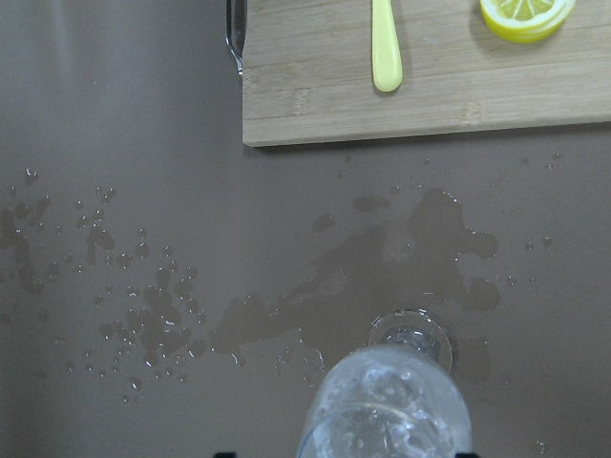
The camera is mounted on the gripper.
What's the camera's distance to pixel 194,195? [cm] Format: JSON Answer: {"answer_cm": 41.5}
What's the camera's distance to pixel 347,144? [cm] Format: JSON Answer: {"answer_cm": 37.5}
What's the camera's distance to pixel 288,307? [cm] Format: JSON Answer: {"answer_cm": 38.5}
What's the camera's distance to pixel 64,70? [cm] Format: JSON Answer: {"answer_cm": 46.2}
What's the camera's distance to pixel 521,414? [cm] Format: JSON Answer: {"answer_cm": 33.0}
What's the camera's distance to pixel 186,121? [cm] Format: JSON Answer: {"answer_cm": 41.9}
